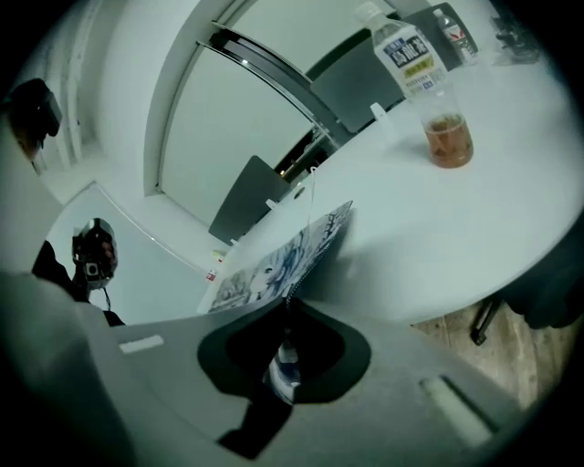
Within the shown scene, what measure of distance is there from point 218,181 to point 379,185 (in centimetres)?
97.0

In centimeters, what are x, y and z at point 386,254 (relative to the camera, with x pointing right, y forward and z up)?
(11.6, 14.8, -3.0)

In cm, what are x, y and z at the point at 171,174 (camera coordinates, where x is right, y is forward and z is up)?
(-97.4, 88.6, 45.5)

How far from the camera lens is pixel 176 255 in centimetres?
98.5

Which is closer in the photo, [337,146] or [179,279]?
[337,146]

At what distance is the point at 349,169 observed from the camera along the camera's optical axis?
0.336m

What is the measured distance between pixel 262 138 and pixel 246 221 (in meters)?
0.488

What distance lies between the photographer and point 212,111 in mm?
567

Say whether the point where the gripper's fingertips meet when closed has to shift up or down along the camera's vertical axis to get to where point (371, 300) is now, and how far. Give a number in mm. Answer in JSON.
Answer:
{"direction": "down", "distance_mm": 25}

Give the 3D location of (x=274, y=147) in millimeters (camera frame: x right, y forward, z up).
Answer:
(-86, 678, 444)

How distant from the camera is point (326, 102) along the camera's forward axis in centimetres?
36.2

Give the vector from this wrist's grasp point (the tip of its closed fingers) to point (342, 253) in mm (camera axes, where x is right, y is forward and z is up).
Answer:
(88, 99, 18)

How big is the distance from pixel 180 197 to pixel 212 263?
0.663 metres

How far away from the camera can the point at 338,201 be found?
0.959 ft

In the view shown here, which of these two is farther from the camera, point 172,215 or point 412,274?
point 172,215

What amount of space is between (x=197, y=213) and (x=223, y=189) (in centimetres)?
46.1

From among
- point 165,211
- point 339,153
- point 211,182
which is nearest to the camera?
point 339,153

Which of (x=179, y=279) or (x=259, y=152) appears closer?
(x=259, y=152)

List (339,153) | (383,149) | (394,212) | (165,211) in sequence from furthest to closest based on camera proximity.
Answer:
(165,211) > (339,153) > (383,149) > (394,212)

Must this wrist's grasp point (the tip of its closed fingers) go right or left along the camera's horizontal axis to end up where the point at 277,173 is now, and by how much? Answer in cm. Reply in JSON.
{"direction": "left", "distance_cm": 4.9}

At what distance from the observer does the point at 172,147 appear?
2.380ft

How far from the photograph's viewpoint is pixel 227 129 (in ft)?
2.093

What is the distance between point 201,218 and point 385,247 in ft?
4.582

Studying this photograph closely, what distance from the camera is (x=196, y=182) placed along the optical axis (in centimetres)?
91.1

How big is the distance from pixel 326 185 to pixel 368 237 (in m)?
0.249

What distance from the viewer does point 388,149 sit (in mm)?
242

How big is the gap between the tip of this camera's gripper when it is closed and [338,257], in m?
0.129
